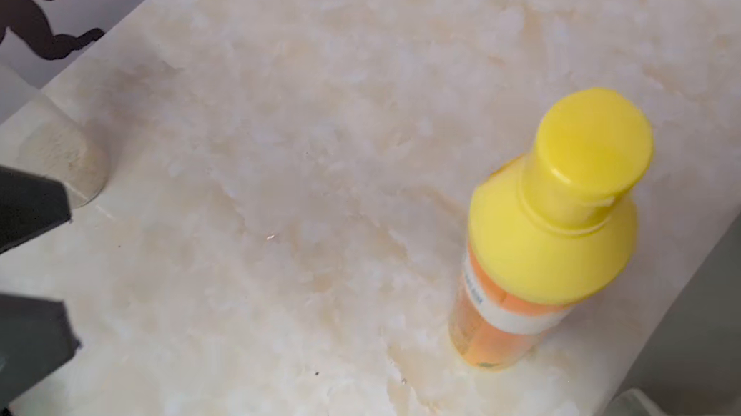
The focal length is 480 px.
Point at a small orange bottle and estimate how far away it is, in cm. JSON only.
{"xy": [551, 211], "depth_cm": 13.4}
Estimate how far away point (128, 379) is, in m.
0.367
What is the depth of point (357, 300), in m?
0.363
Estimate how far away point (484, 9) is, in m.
0.427
